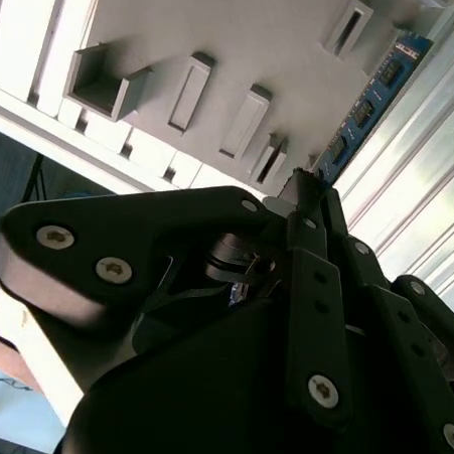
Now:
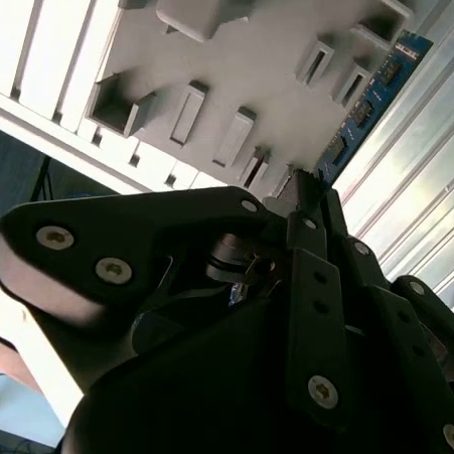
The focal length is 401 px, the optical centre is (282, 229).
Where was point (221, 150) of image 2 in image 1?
[230, 138]
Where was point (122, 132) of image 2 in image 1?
[109, 114]
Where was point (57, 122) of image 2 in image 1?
[34, 104]
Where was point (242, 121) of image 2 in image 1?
[255, 102]
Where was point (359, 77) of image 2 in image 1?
hidden
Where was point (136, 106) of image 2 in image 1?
[126, 81]
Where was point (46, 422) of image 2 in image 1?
[41, 429]
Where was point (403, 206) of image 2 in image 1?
[442, 206]
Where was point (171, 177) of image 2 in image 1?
[170, 171]
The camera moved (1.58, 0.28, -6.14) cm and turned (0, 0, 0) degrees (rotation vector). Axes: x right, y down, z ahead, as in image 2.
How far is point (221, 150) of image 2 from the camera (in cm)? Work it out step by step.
In image 1: (230, 138)
Lens distortion: small
Without the rotation = (230, 138) rotated by (0, 0, 0) degrees = (230, 138)
Disparity in y = 138 - 150 = -12 px
Pixels from centre = 138 - 229 = -91 px
Depth = (focal length * move down - pixels from centre * move ahead) / disparity = (401 * 0.28 - (-91) * (-6.14)) / (-12) = (112.28 - 558.74) / (-12) = -446.46 / (-12) = 37.2 cm
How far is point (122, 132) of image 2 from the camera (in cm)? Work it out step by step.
In image 1: (109, 114)
Lens distortion: small
Without the rotation = (109, 114) rotated by (0, 0, 0) degrees = (109, 114)
Disparity in y = 114 - 132 = -18 px
Pixels from centre = 114 - 229 = -115 px
Depth = (focal length * move down - pixels from centre * move ahead) / disparity = (401 * 0.28 - (-115) * (-6.14)) / (-18) = (112.28 - 706.1) / (-18) = -593.82 / (-18) = 33.0 cm
